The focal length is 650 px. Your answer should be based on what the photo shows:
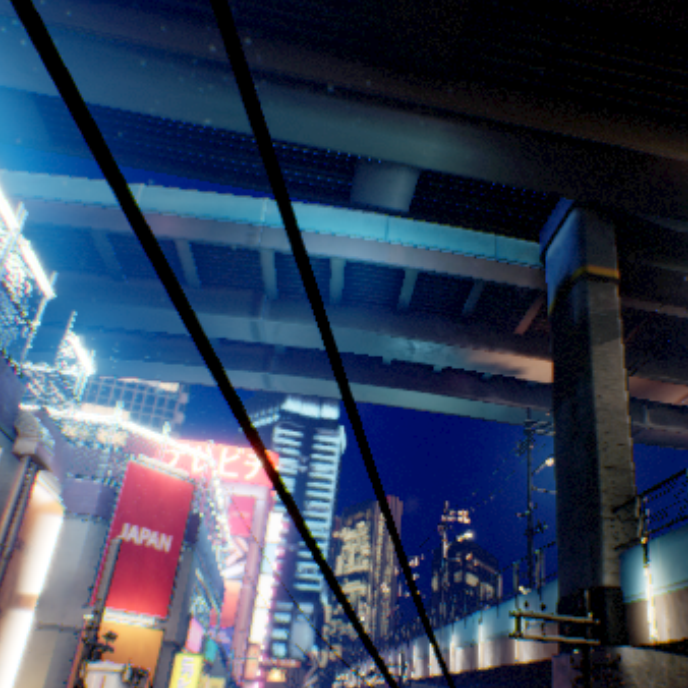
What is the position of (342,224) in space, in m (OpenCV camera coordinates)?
(0.13, -5.08, 29.16)

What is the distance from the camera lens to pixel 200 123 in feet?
74.4

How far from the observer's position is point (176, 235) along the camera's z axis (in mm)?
28747

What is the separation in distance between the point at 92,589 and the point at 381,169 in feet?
56.5

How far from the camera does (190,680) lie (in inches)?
802

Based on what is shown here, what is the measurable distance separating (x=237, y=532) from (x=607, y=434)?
55.7 m

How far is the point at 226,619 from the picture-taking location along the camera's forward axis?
212ft

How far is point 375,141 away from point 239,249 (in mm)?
9423

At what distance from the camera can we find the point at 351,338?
31.2 m

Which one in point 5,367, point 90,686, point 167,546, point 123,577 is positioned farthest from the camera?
point 167,546

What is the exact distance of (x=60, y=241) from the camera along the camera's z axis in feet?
100.0

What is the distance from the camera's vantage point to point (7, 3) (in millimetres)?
20659

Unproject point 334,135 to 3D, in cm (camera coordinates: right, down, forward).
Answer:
(-15, -678, 2229)

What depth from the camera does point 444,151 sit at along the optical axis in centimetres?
2219

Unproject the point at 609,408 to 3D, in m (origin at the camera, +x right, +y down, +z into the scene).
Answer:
(8.58, 2.09, 20.04)

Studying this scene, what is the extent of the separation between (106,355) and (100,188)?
9723mm

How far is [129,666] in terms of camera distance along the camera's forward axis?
11106 mm

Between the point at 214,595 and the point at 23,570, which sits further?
the point at 214,595

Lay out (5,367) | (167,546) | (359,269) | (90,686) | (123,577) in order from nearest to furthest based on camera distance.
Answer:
(90,686) → (5,367) → (123,577) → (167,546) → (359,269)

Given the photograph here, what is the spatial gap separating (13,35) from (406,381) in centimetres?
2255

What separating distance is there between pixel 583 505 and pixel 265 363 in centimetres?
2057

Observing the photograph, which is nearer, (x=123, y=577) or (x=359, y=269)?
(x=123, y=577)

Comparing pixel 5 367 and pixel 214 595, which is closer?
pixel 5 367
